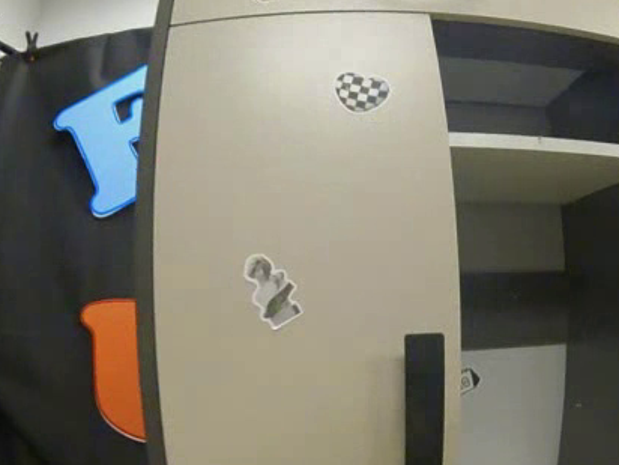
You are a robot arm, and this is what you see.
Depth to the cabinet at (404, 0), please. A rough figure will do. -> about 16 in
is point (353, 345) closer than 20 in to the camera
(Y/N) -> Y
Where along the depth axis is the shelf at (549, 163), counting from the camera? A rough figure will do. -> about 17 in
